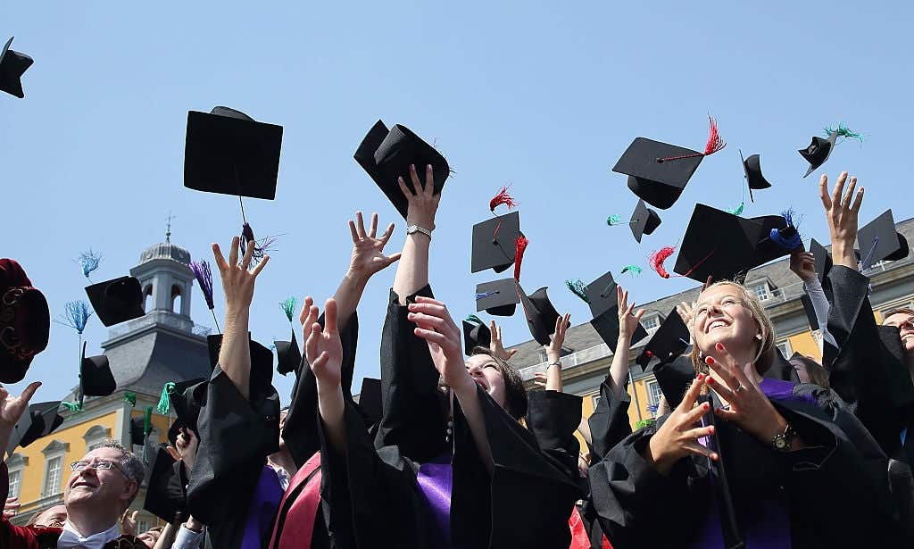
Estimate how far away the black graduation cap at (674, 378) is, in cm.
373.0
